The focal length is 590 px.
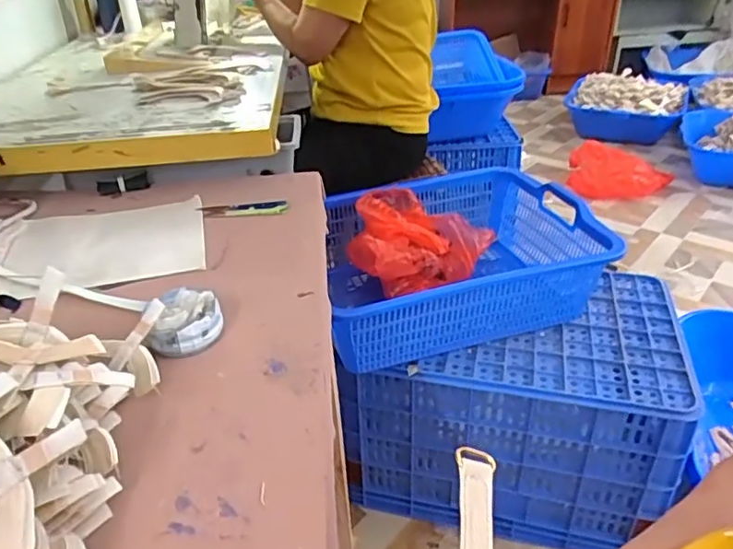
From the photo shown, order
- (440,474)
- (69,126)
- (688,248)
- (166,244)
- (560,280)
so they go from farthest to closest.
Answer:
1. (688,248)
2. (440,474)
3. (560,280)
4. (69,126)
5. (166,244)

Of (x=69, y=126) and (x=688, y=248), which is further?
(x=688, y=248)

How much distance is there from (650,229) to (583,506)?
1.31 m

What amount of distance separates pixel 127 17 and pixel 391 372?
108.5 centimetres

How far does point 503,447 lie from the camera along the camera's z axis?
102.0 centimetres

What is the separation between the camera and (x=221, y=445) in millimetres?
433

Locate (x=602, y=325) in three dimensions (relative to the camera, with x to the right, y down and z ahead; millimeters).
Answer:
(422, 92, 1072)

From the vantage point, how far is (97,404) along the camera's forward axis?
0.44m

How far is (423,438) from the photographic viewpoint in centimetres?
106.4

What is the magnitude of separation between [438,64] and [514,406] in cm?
129.9

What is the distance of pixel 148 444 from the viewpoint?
43.6cm

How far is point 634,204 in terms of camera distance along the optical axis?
2234mm

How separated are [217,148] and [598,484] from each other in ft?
2.72

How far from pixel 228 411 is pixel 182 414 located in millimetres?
36

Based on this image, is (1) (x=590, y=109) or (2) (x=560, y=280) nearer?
(2) (x=560, y=280)

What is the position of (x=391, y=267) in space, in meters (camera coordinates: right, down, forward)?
(0.041, -0.012, 1.000)

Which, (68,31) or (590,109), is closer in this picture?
(68,31)

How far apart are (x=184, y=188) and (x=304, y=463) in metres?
0.54

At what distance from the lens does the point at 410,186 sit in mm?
1208

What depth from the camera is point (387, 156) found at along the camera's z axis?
142.6 cm

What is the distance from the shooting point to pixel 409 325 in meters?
0.92

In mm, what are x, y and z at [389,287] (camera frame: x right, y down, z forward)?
(42, 25, 1102)

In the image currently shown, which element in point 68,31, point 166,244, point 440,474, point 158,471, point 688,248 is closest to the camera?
point 158,471
